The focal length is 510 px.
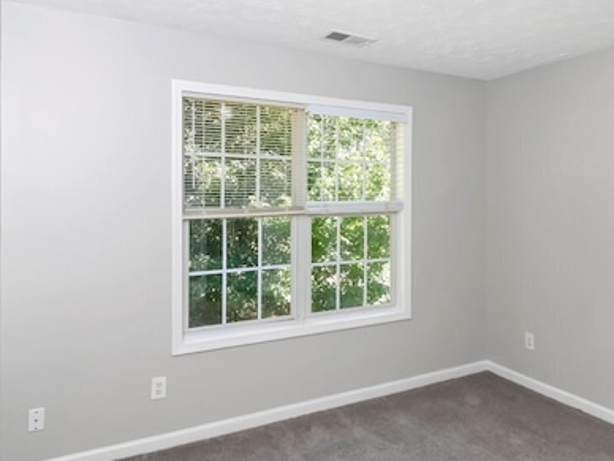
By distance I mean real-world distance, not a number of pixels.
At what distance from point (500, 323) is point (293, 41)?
2.68 metres

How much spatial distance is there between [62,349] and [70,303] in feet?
0.79

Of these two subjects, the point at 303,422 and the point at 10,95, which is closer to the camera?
the point at 10,95

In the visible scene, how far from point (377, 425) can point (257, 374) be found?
32.9 inches

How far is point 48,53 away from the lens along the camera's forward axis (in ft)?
9.04

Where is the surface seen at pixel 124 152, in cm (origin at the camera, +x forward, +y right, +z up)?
(295, -99, 43)

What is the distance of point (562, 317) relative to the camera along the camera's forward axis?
3460 mm

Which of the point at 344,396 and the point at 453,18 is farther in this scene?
the point at 344,396

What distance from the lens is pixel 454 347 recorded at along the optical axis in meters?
4.04

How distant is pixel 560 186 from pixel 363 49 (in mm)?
1686

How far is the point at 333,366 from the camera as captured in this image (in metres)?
3.60

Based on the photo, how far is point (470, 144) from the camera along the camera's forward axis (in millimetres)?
4008

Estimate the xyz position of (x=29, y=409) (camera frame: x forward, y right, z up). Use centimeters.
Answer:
(284, -139, -91)

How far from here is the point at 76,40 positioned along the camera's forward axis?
2805 mm

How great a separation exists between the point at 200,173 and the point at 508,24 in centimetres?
199

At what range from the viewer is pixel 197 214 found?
10.3ft

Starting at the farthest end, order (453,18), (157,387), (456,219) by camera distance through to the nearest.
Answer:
(456,219)
(157,387)
(453,18)

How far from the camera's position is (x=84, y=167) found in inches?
113

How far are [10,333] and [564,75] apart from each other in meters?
3.69

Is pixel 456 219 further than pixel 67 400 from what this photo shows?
Yes

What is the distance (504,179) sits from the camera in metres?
3.91

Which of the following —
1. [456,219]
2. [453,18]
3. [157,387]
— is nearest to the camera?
[453,18]

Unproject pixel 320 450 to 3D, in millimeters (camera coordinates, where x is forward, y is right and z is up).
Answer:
(3010, 92, -1266)
